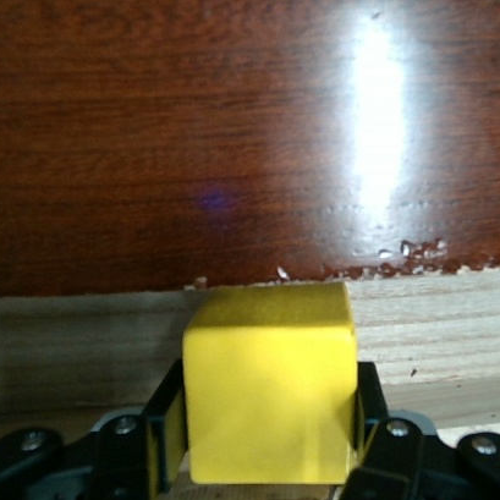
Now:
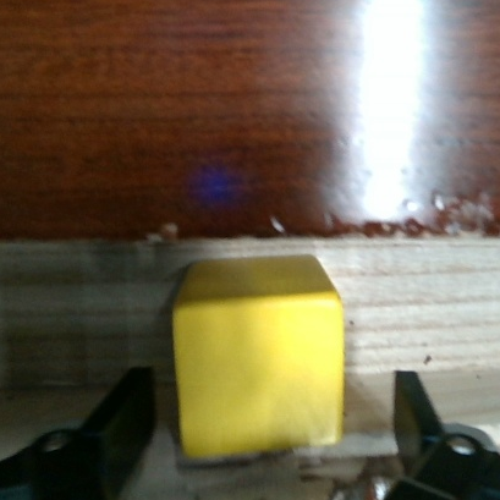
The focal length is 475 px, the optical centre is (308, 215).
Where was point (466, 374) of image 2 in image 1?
[449, 385]
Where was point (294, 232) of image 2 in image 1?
[295, 279]
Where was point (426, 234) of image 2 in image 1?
[397, 275]
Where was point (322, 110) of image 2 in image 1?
[313, 186]
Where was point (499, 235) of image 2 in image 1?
[455, 272]
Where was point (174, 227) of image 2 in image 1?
[204, 279]
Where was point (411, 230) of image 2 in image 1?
[386, 272]
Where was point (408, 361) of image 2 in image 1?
[396, 374]
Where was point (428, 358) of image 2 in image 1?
[414, 371]
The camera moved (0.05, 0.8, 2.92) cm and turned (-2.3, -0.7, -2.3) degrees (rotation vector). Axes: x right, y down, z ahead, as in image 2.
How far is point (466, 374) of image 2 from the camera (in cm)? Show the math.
Match in image 1: (449, 385)
Lens distortion: small
Corrected for the turn = (449, 385) rotated by (2.3, 0.7, 2.3) degrees = (447, 370)
Disparity in x = 447 - 466 = -19 px
Pixels from centre = 447 - 308 = 139 px
Depth = (focal length * move right - pixels from centre * move ahead) / disparity = (475 * 0.05 - 139 * 2.92) / (-19) = (23.75 - 405.88) / (-19) = -382.13 / (-19) = 20.1 cm
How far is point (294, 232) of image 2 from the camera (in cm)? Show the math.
Match in image 1: (295, 279)
Lens distortion: small
Corrected for the turn = (295, 279) rotated by (2.3, 0.7, 2.3) degrees = (299, 259)
Disparity in y = 259 - 232 = 27 px
Pixels from centre = 259 - 215 = 44 px
Depth = (focal length * move down - pixels from centre * move ahead) / disparity = (475 * 0.8 - 44 * 2.92) / 27 = (380 - 128.48) / 27 = 251.52 / 27 = 9.3 cm
